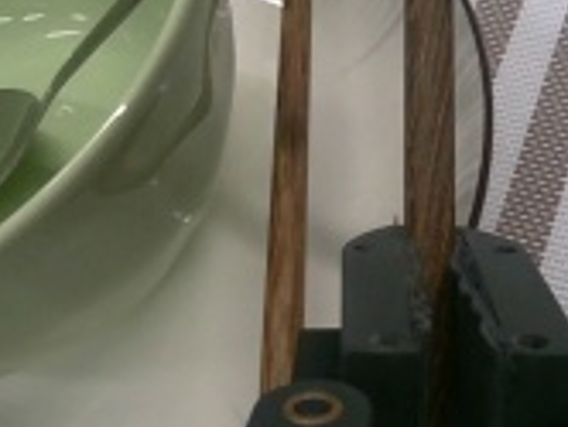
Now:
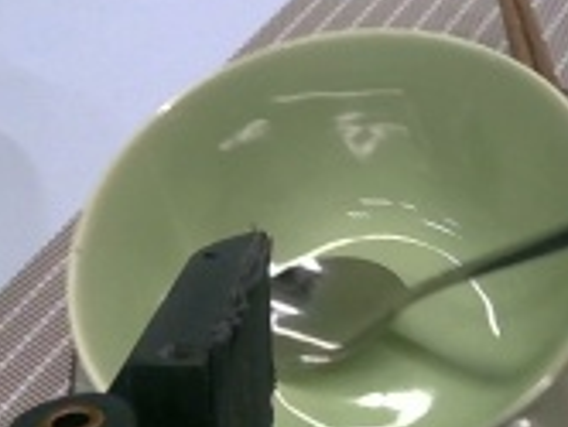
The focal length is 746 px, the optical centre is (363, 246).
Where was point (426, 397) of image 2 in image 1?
hidden
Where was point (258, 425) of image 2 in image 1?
on the gripper
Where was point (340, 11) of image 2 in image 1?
out of view
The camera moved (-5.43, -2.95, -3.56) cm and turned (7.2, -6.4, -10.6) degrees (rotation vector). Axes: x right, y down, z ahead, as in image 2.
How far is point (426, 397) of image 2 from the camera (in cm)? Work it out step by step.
Match in image 1: hidden, so can't triangulate
Depth by eye ≈ 19.8 cm
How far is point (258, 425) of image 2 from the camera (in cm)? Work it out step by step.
Match in image 1: it moves with the camera, so can't triangulate
Depth by eye ≈ 8.6 cm
